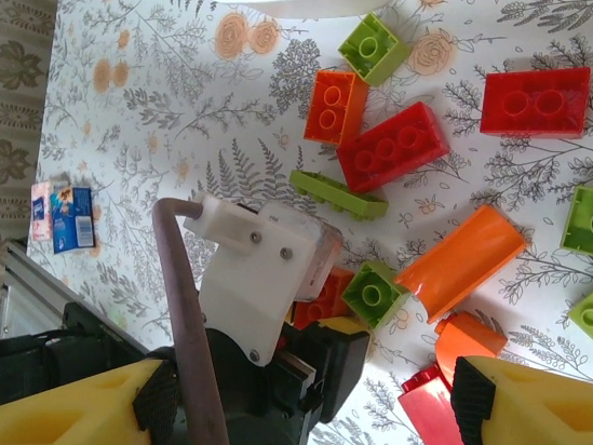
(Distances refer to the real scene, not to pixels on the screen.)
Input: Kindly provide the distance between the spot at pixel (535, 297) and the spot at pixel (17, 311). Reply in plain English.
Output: My estimate is 0.697 m.
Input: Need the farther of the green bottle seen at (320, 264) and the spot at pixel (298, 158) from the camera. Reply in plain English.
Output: This image doesn't seem to have a green bottle in it.
